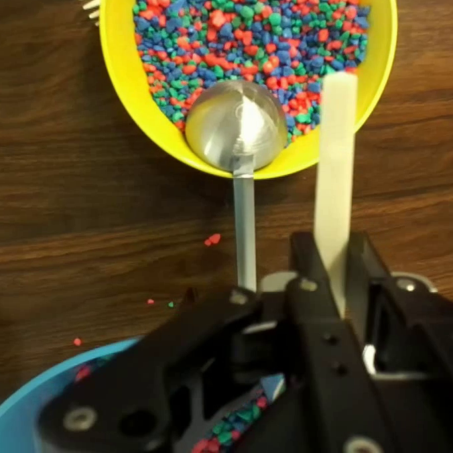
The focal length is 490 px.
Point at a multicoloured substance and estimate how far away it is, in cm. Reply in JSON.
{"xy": [269, 26], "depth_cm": 32.3}
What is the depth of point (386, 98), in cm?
37.4
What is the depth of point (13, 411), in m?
0.20
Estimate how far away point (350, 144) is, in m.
0.16
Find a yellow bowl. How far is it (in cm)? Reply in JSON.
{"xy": [298, 157], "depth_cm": 31.2}
